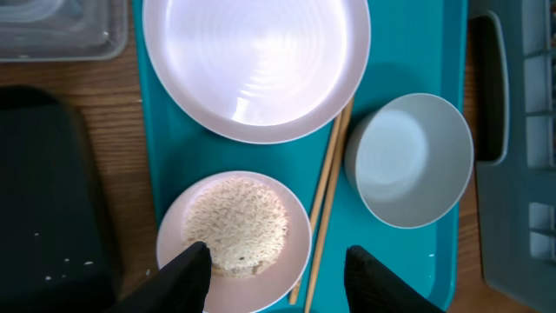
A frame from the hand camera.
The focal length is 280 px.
You're trying to reach the large white plate at pixel (259, 60). Move left or right?
left
Ignoring left-right and up-down, how far ahead of the fingers along the tool axis is the large white plate at pixel (259, 60)? No need to be exact. Write numbers in words.
nineteen centimetres
